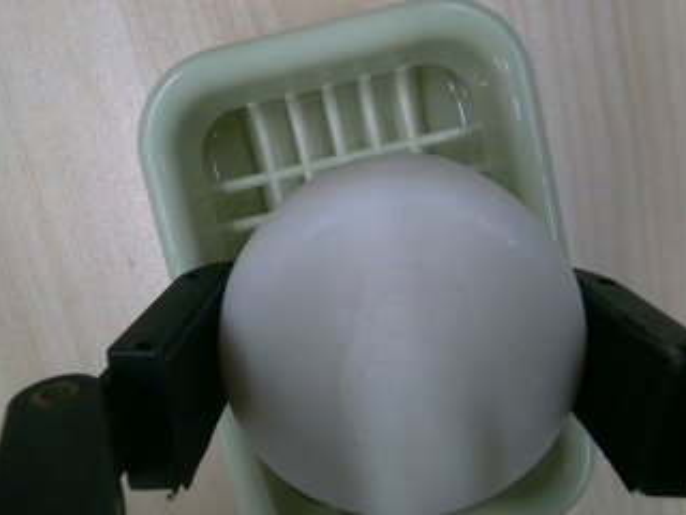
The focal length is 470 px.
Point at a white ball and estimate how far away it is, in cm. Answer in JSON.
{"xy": [404, 325], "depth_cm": 6.9}
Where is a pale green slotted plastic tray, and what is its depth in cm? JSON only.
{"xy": [397, 80], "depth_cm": 10.8}
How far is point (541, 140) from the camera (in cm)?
9.7
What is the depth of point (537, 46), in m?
0.13
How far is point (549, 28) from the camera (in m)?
0.13
